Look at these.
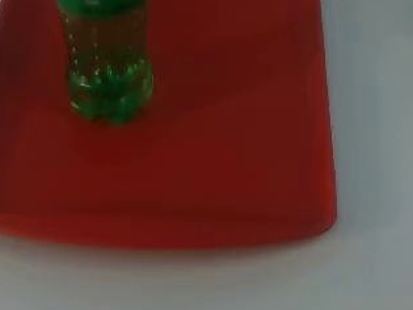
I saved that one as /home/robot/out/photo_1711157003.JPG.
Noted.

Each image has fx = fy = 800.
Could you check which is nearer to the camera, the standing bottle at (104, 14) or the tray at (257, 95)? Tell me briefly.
Closer: the standing bottle
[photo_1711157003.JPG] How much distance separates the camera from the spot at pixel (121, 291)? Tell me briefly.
That's 474 millimeters.
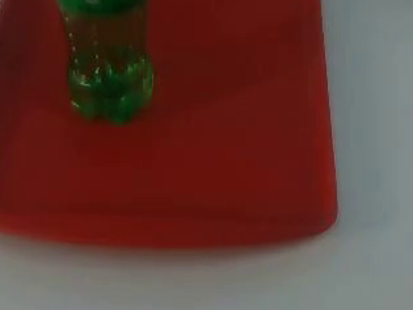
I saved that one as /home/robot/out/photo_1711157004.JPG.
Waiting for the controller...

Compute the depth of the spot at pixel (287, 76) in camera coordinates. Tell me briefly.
Estimated at 614 millimeters.
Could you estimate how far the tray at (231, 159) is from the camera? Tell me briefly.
Looks like 552 millimeters.
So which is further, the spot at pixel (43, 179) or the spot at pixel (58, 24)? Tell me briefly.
The farther one is the spot at pixel (58, 24).
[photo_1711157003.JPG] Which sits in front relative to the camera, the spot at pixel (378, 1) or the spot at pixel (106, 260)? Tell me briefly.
The spot at pixel (106, 260) is nearer the lens.
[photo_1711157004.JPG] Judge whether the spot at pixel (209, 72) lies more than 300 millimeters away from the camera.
Yes.
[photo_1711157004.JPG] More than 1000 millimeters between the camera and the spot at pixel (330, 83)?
No.
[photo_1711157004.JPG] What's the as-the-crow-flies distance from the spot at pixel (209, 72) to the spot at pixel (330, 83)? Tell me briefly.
approx 91 millimeters
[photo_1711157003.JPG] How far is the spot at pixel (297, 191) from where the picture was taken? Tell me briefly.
The depth is 534 millimeters.
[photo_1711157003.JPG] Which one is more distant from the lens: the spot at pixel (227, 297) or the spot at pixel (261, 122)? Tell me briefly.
The spot at pixel (261, 122) lies farther out.
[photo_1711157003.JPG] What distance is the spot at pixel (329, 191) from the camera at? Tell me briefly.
Roughly 528 millimeters from the viewpoint.
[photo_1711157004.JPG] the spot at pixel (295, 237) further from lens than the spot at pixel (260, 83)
No.
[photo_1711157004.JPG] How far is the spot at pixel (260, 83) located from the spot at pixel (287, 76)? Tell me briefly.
That's roughly 22 millimeters.
